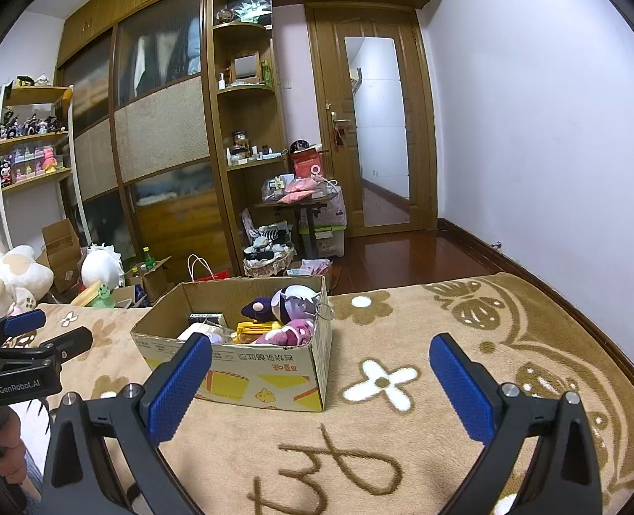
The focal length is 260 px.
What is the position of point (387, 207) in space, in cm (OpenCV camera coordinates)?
(57.0, -40.7, 203.1)

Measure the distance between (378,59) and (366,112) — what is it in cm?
47.7

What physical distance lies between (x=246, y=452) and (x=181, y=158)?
1409mm

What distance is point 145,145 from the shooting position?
115.0 cm

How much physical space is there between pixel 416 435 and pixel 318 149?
1.764 metres

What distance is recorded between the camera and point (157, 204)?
1.377 metres

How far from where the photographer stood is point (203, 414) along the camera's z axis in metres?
0.267

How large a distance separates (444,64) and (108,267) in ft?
7.965

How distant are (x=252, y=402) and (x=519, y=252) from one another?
1.485 meters

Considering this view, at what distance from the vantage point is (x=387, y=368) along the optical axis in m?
0.309

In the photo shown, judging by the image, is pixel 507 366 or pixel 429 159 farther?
pixel 429 159

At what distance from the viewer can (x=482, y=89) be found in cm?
108.5

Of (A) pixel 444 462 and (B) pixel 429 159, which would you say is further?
(B) pixel 429 159

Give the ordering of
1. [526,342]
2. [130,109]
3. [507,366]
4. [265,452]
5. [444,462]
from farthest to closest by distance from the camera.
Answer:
[130,109] > [526,342] > [507,366] > [265,452] > [444,462]

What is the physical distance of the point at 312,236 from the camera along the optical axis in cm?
140.4

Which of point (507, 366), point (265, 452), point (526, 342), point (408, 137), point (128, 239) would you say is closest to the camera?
point (265, 452)

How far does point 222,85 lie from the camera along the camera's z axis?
3.589ft

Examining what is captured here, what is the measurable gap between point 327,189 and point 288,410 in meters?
1.171

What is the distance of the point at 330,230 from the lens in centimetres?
159.7

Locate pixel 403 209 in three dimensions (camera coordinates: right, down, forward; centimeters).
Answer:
(71.5, -40.0, 204.0)

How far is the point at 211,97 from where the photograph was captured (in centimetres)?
108.3

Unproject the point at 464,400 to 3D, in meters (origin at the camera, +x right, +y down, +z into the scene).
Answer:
(0.050, 0.049, 0.068)

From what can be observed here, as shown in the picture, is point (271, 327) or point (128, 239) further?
point (128, 239)
